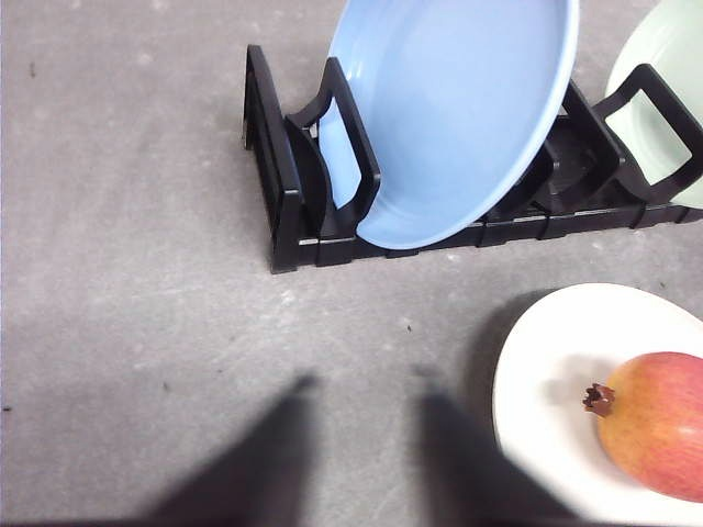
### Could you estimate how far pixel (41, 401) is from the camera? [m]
It's 0.250 metres away.

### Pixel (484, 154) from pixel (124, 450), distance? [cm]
approx 23.6 centimetres

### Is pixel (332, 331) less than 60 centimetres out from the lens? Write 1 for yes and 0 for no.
1

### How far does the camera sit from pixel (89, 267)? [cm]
Approximately 29.3 centimetres.

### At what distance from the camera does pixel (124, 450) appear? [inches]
Looks like 9.7 inches.

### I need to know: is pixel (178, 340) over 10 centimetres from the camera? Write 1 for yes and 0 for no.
1

